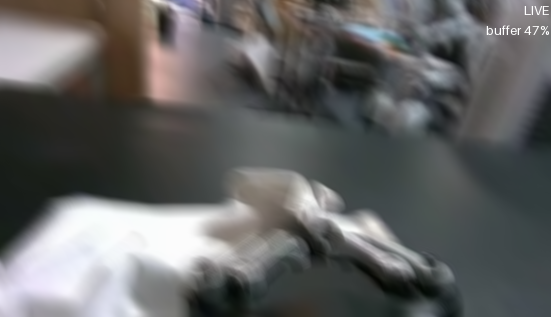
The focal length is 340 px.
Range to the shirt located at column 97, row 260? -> 0.9 ft
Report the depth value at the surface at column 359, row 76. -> 13.2 ft
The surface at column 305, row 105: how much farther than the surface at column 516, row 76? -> 3.9 ft
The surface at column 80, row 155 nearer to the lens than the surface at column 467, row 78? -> yes
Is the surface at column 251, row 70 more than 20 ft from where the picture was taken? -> no
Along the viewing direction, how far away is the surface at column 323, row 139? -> 1.9 ft
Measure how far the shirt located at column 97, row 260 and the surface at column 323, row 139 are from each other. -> 1.3 ft
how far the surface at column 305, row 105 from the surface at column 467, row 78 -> 3.5 ft
